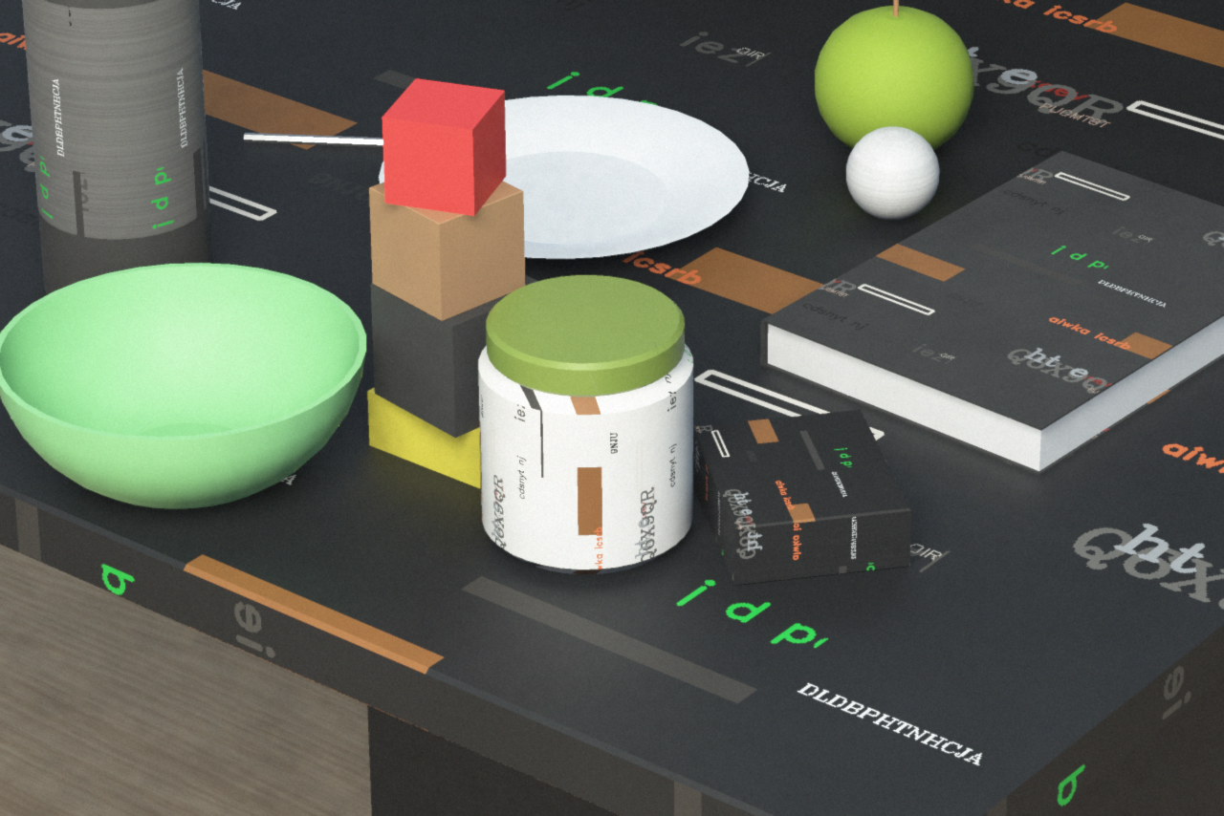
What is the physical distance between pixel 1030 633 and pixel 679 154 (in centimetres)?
42.9

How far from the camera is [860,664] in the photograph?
176.2 centimetres

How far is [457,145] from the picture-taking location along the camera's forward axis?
1.816 meters

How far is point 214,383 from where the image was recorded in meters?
1.937

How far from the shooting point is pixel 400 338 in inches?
73.72

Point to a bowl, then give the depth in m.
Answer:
[182,380], 1.938 m

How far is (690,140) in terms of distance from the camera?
214.0 cm

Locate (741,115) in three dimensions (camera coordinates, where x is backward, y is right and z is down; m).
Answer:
(-2.194, 0.062, -0.141)

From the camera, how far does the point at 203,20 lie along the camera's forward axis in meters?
2.296

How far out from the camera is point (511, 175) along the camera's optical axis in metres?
2.129

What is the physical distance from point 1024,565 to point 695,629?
0.141 m

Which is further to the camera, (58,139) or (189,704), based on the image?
(189,704)

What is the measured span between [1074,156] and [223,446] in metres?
0.485

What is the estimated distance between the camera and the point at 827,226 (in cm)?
208.9

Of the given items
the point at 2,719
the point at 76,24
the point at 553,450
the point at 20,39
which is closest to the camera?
the point at 553,450

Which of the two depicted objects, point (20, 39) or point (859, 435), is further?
point (20, 39)

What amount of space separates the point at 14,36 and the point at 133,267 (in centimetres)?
31.7

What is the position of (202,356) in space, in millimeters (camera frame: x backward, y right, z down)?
(-1941, -174, -22)
